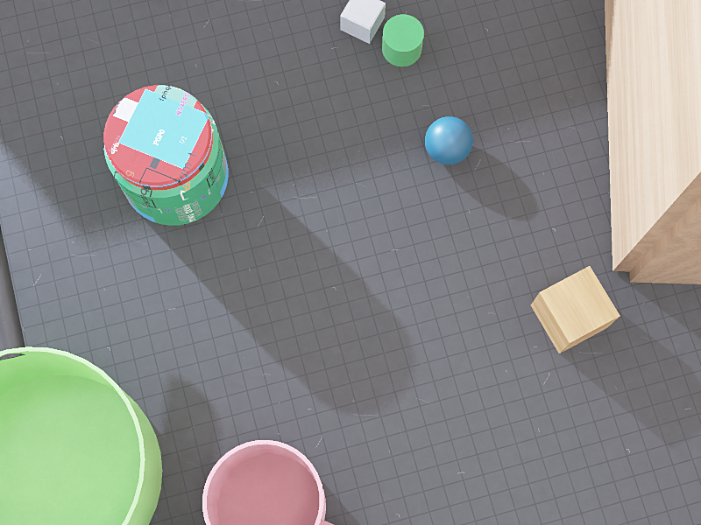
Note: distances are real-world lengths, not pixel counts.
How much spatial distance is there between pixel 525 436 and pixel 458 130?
0.825 ft

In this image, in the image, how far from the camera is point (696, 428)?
91.1 centimetres

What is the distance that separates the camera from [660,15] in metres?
0.81

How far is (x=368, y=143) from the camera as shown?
0.97 metres

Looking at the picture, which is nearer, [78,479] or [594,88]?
[78,479]

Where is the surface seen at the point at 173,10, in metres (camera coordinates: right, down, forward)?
(-0.155, -0.221, 1.005)

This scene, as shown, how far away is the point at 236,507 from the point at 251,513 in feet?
0.04

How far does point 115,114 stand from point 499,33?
1.129 ft

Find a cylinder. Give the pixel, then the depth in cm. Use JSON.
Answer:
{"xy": [402, 40], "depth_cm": 96.5}

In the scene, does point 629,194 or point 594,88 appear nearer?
point 629,194

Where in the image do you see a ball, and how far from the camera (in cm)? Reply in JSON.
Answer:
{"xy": [449, 140], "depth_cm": 93.3}

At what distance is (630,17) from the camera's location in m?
0.90

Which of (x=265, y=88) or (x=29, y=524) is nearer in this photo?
(x=29, y=524)

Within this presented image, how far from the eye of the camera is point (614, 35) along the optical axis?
95.9cm

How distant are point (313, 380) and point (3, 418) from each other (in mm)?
247

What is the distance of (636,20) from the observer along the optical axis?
0.88 meters

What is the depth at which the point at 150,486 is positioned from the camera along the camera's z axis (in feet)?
2.76

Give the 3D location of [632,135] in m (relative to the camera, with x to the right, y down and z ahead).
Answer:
(0.218, -0.099, 0.887)

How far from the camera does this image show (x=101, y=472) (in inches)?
35.33
